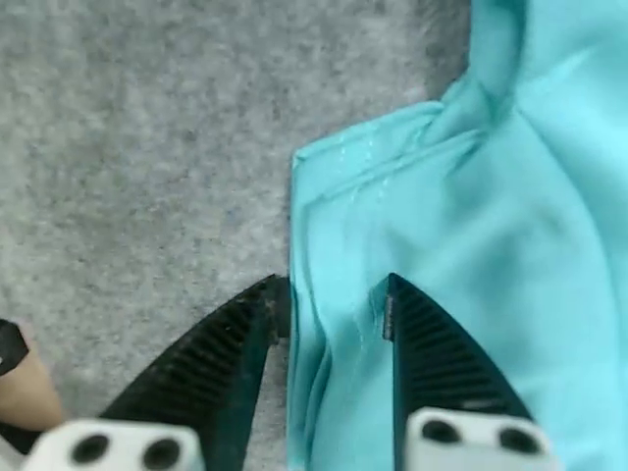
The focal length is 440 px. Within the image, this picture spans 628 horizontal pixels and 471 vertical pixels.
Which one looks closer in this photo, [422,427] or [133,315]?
[422,427]

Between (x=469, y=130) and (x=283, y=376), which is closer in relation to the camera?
(x=469, y=130)

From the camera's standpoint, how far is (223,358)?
0.320 feet

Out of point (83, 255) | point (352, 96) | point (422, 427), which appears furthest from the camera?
point (83, 255)

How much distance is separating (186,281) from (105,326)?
31 millimetres

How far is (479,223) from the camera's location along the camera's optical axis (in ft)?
0.354

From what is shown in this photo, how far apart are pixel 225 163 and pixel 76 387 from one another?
93 mm

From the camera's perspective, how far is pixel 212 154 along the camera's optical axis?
10.6cm

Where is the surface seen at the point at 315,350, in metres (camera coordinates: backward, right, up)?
(-0.128, 0.002, -0.035)

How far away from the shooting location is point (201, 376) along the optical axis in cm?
9.3

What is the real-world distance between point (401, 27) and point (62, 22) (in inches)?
2.79

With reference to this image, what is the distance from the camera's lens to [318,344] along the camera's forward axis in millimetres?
127

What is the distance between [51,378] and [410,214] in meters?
0.123

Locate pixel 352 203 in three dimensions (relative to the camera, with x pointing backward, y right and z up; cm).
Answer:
(-11.0, 1.1, 0.6)

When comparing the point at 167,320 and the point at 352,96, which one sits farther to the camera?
the point at 167,320

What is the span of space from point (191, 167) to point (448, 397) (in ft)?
0.247

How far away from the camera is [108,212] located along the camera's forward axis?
114 mm

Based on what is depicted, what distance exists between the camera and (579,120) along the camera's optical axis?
3.74 inches

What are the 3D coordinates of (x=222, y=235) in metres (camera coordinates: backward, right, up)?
(-0.116, -0.022, -0.002)

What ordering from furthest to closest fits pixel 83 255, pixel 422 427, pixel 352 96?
pixel 83 255
pixel 352 96
pixel 422 427

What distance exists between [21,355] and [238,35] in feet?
0.389

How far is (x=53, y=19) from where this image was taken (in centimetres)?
9.3

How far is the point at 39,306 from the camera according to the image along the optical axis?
129 mm
